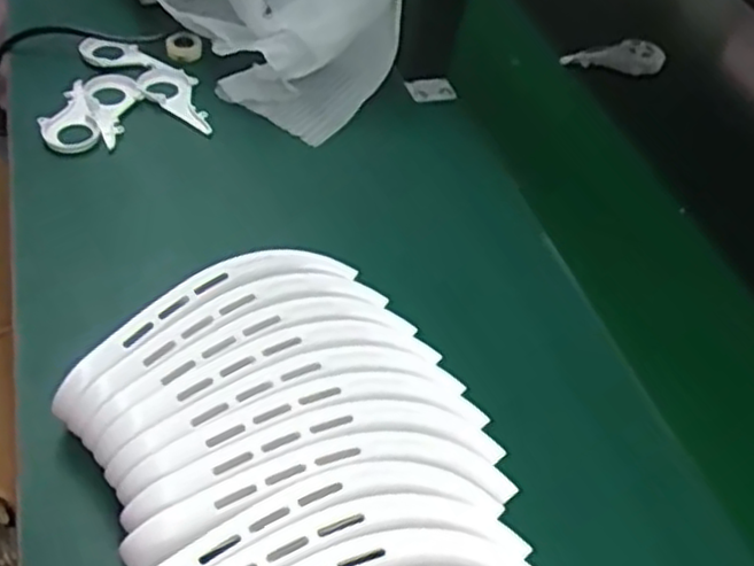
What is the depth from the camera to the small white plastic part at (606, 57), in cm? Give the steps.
Edges: (560, 57), (659, 72)
Physical span across the line of sight ~ 9.7 cm
Span in the image = sqrt((659 - 560)**2 + (72 - 57)**2) = 100 px
Focal length ~ 810 px
Distance from the camera = focal length * physical span / span in the image = 810 * 9.7 / 100 = 78.6 cm
